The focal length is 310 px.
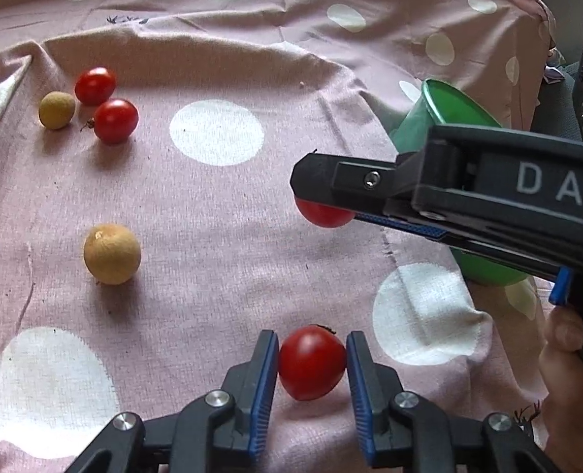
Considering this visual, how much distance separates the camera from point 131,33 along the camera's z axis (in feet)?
0.593

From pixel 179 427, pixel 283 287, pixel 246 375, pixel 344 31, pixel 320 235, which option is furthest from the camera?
pixel 344 31

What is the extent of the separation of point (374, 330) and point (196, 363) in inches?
3.74

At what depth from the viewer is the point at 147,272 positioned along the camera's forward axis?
0.137 meters

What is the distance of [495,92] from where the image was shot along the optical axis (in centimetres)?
48.4

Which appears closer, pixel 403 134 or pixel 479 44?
pixel 403 134

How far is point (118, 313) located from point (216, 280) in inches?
2.01

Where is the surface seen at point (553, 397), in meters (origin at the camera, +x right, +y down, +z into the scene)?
(0.082, 0.049, 0.062)

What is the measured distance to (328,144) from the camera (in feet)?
0.728

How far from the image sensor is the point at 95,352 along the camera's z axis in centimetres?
10.8

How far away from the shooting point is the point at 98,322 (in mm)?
115

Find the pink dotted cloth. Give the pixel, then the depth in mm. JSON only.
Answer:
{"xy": [224, 245], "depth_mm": 161}

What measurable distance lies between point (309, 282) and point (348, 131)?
12.7 centimetres

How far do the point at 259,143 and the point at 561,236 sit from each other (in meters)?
0.199

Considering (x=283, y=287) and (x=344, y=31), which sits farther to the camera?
(x=344, y=31)

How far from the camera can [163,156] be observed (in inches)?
6.96

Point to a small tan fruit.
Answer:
[56,109]

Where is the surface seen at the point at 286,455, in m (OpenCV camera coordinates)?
(-0.003, 0.074, 0.087)

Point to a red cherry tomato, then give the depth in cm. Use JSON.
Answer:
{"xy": [311, 363], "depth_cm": 11.0}

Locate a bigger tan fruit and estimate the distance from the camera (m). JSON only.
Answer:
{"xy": [112, 254], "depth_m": 0.113}

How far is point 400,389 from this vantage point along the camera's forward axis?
8.1cm
